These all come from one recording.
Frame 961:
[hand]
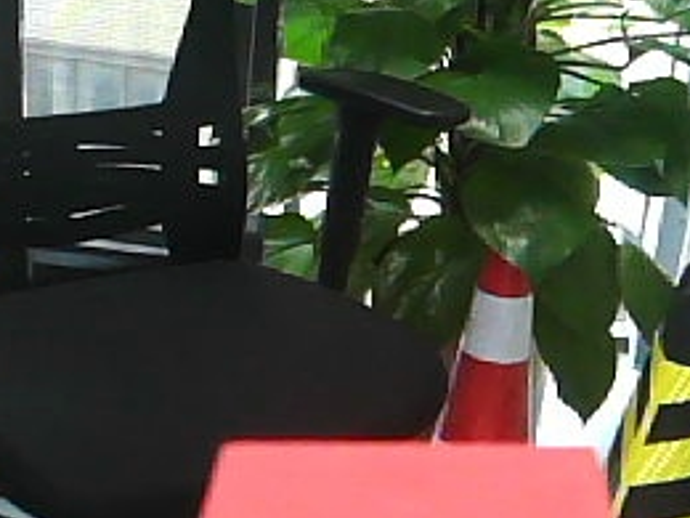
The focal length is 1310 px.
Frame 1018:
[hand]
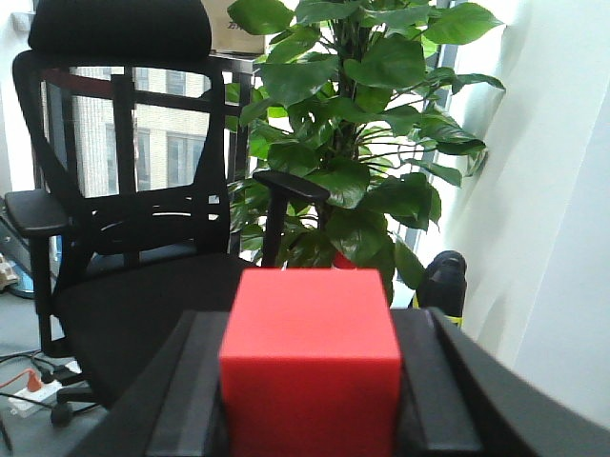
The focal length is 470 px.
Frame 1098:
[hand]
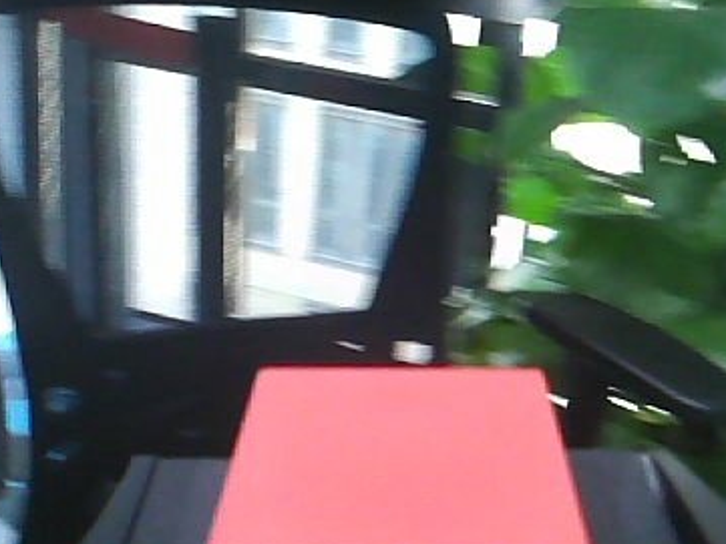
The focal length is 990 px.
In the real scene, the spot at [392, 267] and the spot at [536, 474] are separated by 3 ft, point to point.
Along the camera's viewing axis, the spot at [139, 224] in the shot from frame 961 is 5 ft out.
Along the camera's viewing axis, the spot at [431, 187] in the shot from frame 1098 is 3 ft out.
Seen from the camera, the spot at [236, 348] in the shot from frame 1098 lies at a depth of 3 ft.
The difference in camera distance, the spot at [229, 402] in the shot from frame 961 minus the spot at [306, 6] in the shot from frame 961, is -2 ft.
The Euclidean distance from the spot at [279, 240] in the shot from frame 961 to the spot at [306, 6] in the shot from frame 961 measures 1 ft.
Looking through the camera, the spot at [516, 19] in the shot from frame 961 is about 6 ft away.
